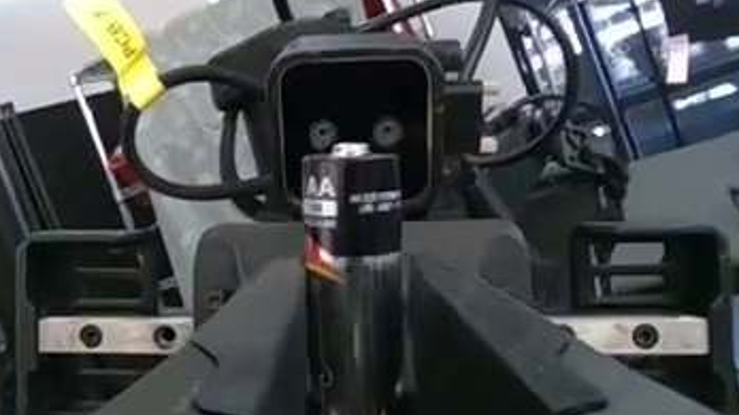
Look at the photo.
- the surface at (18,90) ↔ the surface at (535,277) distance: 3.212 metres
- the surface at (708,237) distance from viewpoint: 0.179 metres
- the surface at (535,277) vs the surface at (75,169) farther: the surface at (75,169)
